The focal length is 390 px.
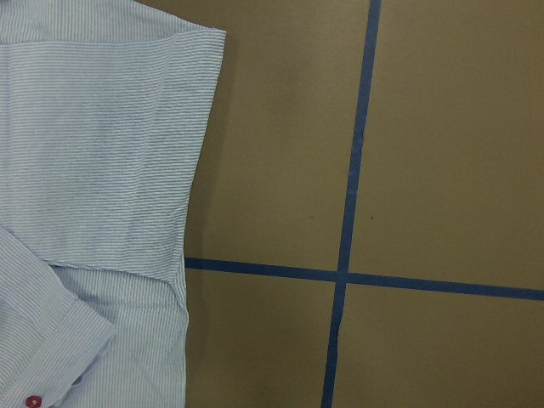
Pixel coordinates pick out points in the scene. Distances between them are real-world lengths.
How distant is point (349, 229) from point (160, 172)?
174mm

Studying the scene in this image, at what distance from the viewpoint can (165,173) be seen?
1.102 feet

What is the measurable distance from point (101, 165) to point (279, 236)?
166mm

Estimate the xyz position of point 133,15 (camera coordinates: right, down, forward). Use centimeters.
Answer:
(-12.0, -16.0, 33.5)

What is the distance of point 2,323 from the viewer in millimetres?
340

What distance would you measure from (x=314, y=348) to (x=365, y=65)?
0.847ft

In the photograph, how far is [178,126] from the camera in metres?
0.334

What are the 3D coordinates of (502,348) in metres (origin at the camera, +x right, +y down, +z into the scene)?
(0.214, 0.136, 0.366)

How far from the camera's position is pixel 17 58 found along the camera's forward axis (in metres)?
0.331

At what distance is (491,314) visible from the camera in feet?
1.192

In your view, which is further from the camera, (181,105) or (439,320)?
(439,320)

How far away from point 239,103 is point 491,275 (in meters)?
0.278

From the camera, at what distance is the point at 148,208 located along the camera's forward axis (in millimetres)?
338

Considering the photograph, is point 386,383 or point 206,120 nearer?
point 206,120

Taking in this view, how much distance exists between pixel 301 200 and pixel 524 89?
22.5 cm

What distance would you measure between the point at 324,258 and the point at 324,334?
0.228 feet

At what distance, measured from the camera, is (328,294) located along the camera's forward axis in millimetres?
356

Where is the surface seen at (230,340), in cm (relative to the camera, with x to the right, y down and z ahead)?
(-3.8, 12.4, 35.4)

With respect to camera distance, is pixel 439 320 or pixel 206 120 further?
pixel 439 320

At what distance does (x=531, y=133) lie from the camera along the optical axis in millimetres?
356

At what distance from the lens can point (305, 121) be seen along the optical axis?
1.139 ft
